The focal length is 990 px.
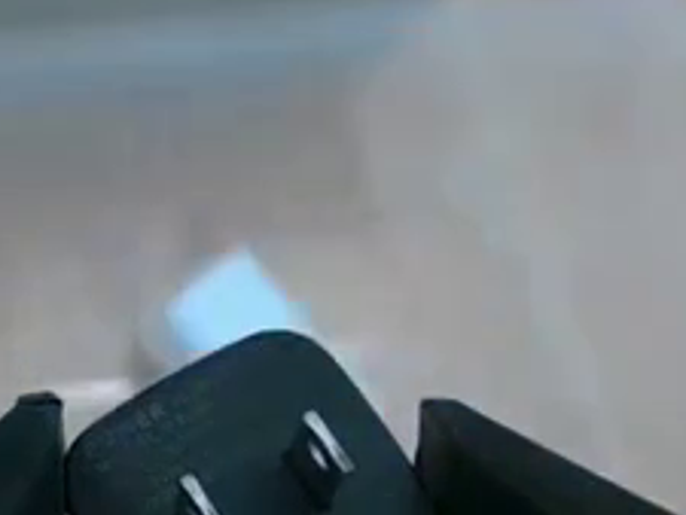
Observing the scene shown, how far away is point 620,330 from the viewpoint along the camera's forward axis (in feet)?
0.895

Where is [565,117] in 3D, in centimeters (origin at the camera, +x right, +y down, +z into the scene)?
(5.8, -3.8, 28.6)

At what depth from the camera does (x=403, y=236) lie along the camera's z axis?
0.839 ft

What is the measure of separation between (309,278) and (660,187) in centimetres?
10.7

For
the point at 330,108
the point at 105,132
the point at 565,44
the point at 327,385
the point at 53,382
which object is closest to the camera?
the point at 327,385

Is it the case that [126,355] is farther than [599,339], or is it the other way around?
[599,339]

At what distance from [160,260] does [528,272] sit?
3.79 inches

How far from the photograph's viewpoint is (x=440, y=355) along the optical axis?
0.822 feet

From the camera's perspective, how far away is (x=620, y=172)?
0.942ft

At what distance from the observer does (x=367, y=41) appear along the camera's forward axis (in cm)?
26.7

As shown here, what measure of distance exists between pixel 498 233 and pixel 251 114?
71 millimetres

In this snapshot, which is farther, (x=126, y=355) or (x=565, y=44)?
(x=565, y=44)

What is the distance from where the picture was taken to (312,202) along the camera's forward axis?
0.818 ft

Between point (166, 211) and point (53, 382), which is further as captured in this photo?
point (166, 211)

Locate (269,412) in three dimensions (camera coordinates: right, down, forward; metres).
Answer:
(-0.008, 0.016, 0.099)

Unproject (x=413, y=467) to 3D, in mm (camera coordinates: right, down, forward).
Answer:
(6, 21, 101)

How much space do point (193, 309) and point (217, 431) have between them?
5.28 inches

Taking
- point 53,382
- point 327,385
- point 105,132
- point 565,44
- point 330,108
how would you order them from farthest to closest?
point 565,44 → point 330,108 → point 105,132 → point 53,382 → point 327,385

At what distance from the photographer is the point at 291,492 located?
0.096 m

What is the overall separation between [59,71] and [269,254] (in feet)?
0.224

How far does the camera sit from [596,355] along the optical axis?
0.876 ft

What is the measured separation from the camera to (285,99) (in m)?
0.254

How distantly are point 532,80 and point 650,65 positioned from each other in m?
0.039
